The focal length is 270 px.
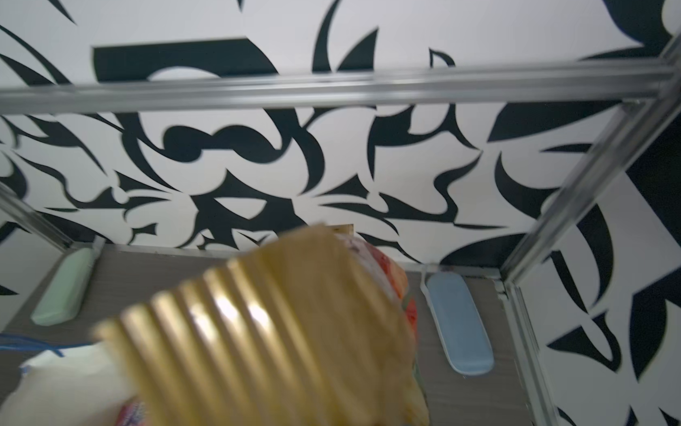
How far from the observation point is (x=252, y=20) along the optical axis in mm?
322

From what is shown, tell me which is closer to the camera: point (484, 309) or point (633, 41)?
point (633, 41)

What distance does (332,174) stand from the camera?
49.9 cm

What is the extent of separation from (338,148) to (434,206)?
219 mm

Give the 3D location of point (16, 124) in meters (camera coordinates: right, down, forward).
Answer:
(-0.599, -0.155, 0.476)

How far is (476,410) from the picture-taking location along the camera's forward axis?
475mm

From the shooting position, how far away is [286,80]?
13.89 inches

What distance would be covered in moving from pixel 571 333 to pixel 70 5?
0.855 m

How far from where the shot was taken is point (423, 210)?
0.542 metres

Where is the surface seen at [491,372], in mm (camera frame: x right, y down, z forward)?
(271, 269, 507)

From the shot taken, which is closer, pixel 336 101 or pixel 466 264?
pixel 336 101

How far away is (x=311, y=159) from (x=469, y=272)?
44.5 cm

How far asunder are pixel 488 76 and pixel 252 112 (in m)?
0.328

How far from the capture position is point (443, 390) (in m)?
0.493

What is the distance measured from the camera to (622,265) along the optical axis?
386 mm

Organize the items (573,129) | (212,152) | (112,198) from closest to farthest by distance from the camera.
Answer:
(573,129), (212,152), (112,198)

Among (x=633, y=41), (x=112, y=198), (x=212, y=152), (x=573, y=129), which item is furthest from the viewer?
(x=112, y=198)

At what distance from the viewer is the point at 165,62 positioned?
0.370 metres

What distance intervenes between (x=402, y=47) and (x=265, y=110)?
214 mm

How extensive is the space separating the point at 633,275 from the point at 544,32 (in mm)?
311

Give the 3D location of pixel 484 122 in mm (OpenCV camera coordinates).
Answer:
(206, -122, 396)

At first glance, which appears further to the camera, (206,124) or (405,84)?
(206,124)

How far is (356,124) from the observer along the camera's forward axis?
420 mm
